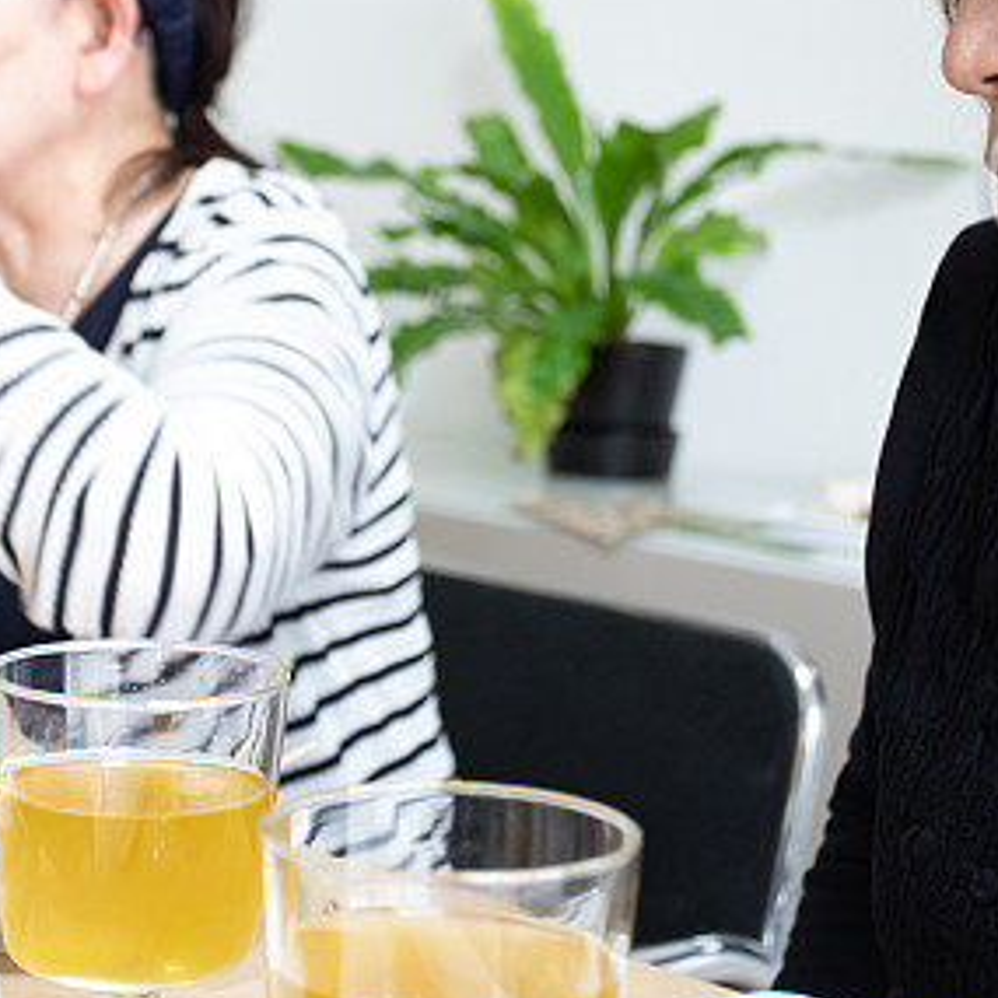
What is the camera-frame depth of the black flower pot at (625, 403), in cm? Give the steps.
Edges: (620, 339), (620, 484)
Physical span across the view ≈ 21.4 cm
Span in the image = 484 - 339 = 145 px
Focal length ≈ 2490 px
Depth = focal length × physical span / span in the image = 2490 × 21.4 / 145 = 367.5 cm
